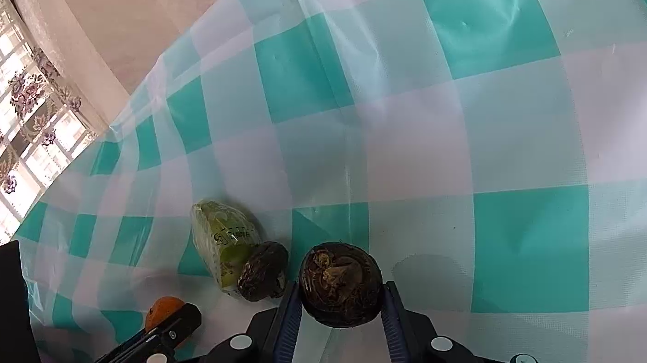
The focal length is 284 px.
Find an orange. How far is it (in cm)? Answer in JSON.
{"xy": [162, 311], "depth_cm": 16.3}
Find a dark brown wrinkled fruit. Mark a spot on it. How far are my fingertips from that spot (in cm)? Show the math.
Where the fingertips would meet: pixel (343, 298), depth ≈ 12.9 cm
Dark brown wrinkled fruit: pixel (341, 286), depth ≈ 11.0 cm
Forward = object depth − fingertip depth = 11.0 − 12.9 = -1.9 cm
Right of the fingertips ≈ -0.1 cm
Down from the fingertips ≈ -1.1 cm
Straight-line distance = √(forward² + right² + down²) = √((-1.9)² + (-0.1)² + (-1.1)²) = 2.2 cm
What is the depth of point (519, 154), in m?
0.103
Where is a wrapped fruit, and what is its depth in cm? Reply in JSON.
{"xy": [225, 240], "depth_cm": 15.8}
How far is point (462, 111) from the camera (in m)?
0.118
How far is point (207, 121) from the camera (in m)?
0.188
